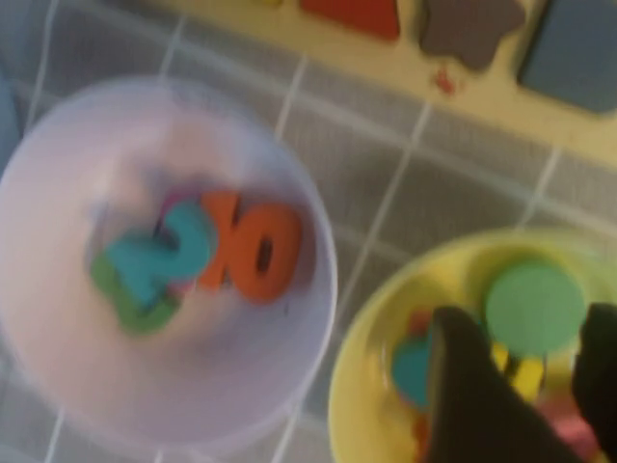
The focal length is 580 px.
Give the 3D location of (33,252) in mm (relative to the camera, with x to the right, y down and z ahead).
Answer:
(-98, 5, 215)

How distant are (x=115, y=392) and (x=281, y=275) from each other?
7.7 cm

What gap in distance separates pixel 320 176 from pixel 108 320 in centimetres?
10.5

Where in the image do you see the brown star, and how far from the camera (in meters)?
[470, 29], 0.196 meters

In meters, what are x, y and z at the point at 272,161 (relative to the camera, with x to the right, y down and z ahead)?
(-0.011, -0.029, 0.220)

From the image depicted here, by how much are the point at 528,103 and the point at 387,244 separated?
0.071 m

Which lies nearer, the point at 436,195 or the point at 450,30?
the point at 450,30

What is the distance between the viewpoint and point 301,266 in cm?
22.9

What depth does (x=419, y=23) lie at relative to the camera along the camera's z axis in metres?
0.203

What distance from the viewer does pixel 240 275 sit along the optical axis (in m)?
0.224

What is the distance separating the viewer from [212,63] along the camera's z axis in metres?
0.221

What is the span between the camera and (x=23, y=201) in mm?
205

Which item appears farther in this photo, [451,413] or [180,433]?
[180,433]

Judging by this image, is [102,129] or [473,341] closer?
[473,341]

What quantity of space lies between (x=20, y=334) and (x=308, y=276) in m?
0.107

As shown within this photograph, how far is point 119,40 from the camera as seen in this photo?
22.6cm

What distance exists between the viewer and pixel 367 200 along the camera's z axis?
223 millimetres

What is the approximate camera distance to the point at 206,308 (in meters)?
0.243
